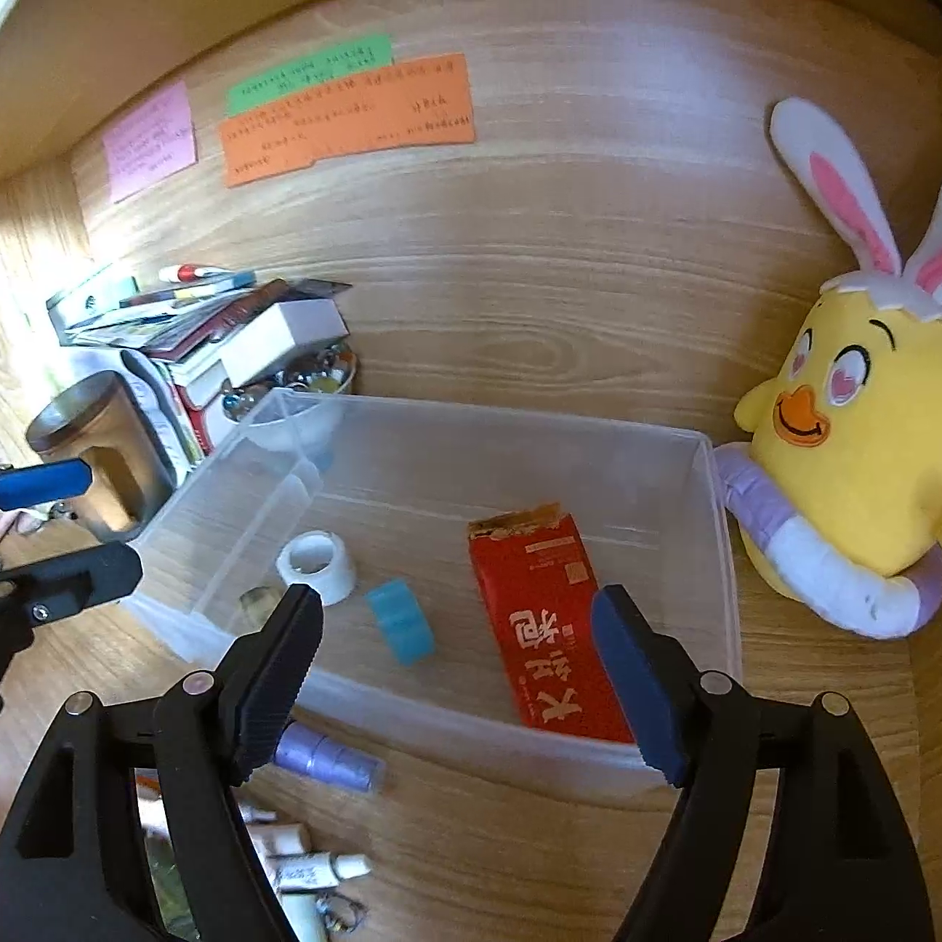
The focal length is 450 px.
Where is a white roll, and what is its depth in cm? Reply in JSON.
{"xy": [316, 565], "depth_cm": 23.6}
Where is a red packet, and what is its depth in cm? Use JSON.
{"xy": [546, 621], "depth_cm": 19.9}
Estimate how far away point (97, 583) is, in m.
0.103
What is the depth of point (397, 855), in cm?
13.6
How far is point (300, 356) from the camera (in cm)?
30.7
